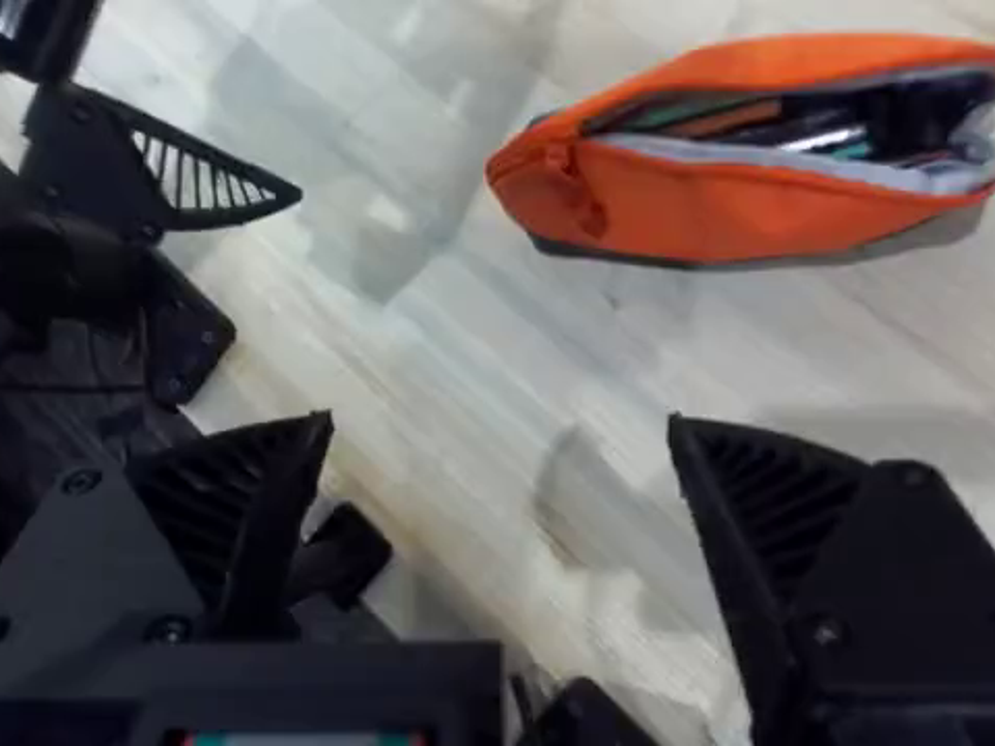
Query: Width of the bag please.
1: 19cm
2: 38cm
3: 10cm
4: 75cm
Result: 3
Query: Need the bag's length.
1: 11cm
2: 23cm
3: 48cm
4: 5cm
Result: 2
Query: Estimate depth: the bag.
1: 32cm
2: 15cm
Result: 1
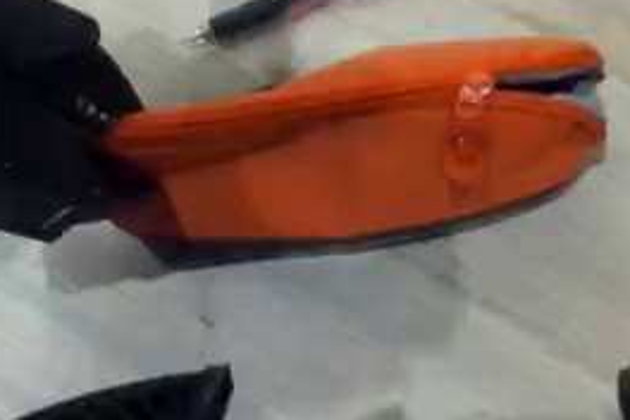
Query: Estimate depth: the bag.
1: 136cm
2: 70cm
3: 36cm
Result: 3
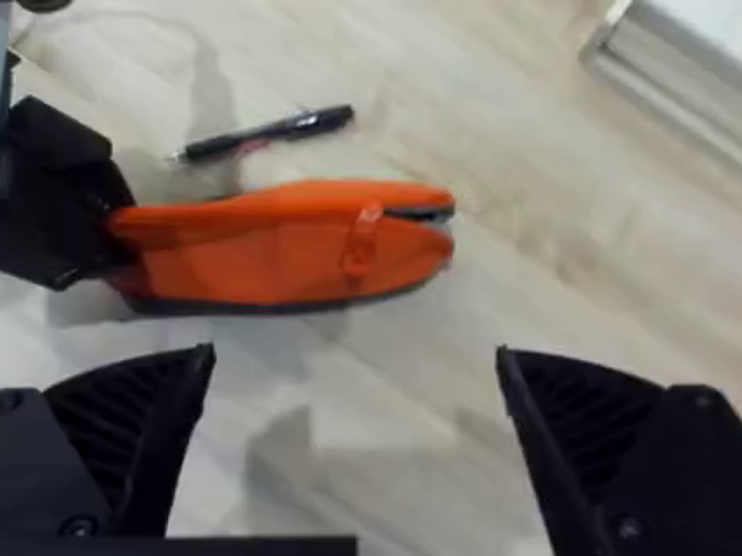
Query: Estimate depth: the pen.
1: 92cm
2: 360cm
3: 47cm
4: 183cm
Result: 3
